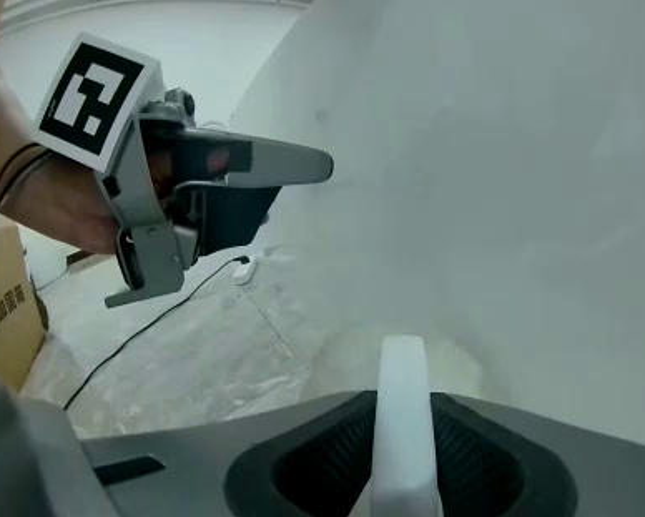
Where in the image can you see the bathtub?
(635, 120)

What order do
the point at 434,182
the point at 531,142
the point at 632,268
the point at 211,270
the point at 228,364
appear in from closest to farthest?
the point at 632,268
the point at 531,142
the point at 434,182
the point at 228,364
the point at 211,270

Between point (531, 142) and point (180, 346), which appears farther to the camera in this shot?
point (180, 346)

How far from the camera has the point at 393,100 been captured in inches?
11.39

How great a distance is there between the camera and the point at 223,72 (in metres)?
2.729

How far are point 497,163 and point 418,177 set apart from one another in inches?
4.08

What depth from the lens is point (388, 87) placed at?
29.1 cm

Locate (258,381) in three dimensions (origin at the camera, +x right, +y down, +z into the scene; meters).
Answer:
(-0.131, 0.231, 0.472)

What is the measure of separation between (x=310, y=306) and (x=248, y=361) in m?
0.209

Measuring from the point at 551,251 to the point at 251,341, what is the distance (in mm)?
597

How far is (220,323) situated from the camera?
2.275 feet

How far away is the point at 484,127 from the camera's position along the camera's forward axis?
198mm

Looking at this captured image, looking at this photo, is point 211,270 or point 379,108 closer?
point 379,108

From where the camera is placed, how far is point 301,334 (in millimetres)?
572

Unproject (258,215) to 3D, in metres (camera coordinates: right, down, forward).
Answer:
(-0.050, -0.033, 0.202)

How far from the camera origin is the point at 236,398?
0.446m

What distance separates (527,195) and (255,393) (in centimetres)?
51.3

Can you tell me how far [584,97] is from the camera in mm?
112
